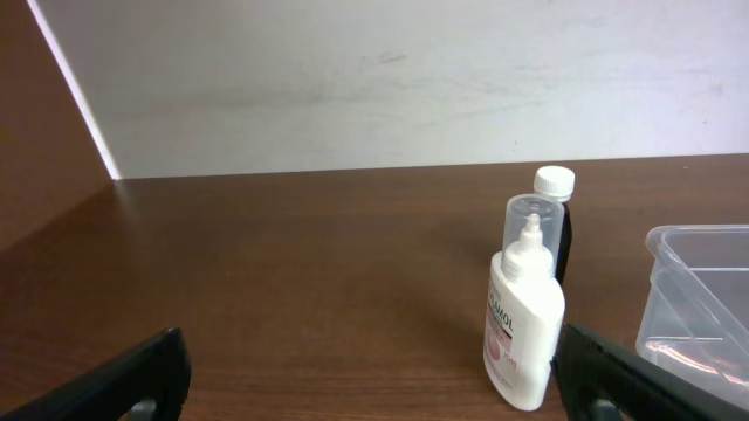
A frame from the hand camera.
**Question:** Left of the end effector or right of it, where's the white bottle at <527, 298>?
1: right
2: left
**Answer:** 1: right

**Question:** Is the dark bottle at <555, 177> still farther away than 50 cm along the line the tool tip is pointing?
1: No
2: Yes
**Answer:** 1: No

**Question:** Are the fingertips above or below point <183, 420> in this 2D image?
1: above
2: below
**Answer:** 1: above

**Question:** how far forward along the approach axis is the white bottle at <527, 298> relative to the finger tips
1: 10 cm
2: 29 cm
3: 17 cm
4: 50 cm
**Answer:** 1: 10 cm

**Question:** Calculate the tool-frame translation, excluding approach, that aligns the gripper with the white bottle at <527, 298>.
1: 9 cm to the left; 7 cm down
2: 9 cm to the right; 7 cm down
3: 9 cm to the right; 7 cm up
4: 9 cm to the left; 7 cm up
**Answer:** 2: 9 cm to the right; 7 cm down

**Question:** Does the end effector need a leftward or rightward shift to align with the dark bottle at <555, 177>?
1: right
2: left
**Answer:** 1: right

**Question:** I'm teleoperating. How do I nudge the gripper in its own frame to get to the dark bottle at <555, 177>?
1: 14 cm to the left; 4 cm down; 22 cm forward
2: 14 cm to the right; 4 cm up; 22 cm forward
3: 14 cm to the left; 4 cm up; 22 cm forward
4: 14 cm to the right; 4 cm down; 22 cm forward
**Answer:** 4: 14 cm to the right; 4 cm down; 22 cm forward

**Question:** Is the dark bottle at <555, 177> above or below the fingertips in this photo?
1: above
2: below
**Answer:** 1: above

